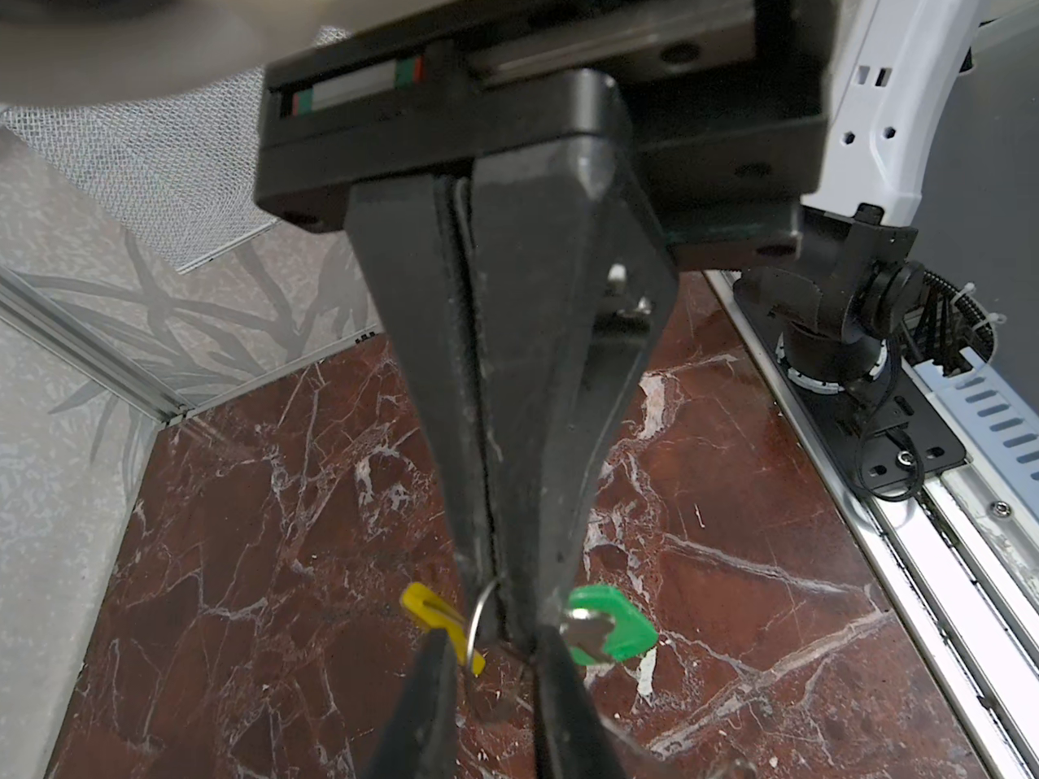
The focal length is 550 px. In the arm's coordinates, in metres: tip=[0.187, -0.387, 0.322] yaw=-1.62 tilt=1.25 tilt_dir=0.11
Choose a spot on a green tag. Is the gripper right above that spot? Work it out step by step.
Green tag: at (613, 606)
Going straight down, the gripper lands at: (489, 661)
Gap right in the image ≈ 0.016 m
Gap up in the image ≈ 0.015 m
Image right, in the arm's axes = (cos(yaw), sin(yaw)) = (cos(-1.62), sin(-1.62)) = (-0.049, -0.999)
Image up, in the arm's axes = (-sin(yaw), cos(yaw)) = (0.999, -0.049)
Move = gap right * image right + gap up * image up = 0.016 * (-0.049, -0.999) + 0.015 * (0.999, -0.049) = (0.014, -0.017) m
New position = tip + move = (0.187, -0.387) + (0.014, -0.017) = (0.201, -0.404) m
Length of the move = sqrt(0.014^2 + (-0.017)^2) = 0.022 m
Lined up (within 0.02 m)? 0.022 >= 0.02, so no
